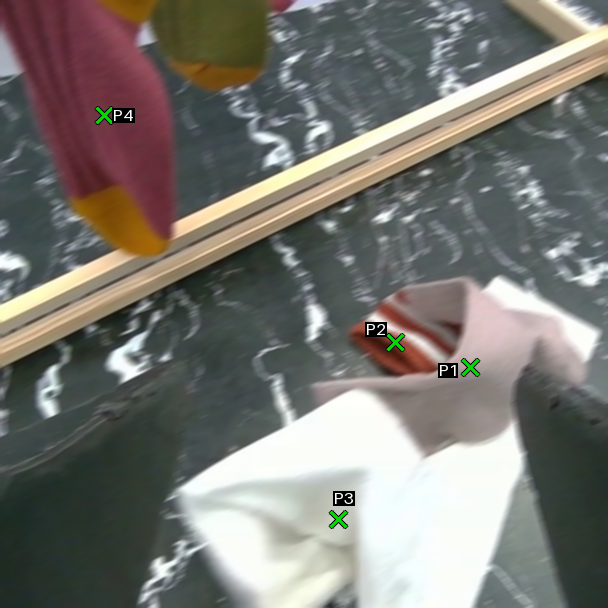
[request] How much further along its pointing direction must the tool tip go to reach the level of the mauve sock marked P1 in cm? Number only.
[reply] 6.3
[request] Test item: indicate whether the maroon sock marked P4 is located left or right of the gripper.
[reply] left
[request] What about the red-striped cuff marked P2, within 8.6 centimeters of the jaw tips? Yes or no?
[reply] No
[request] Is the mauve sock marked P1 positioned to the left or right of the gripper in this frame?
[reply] right
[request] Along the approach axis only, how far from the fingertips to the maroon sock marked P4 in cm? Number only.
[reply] 13.8
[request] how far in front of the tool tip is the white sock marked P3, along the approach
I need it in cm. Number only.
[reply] 1.0
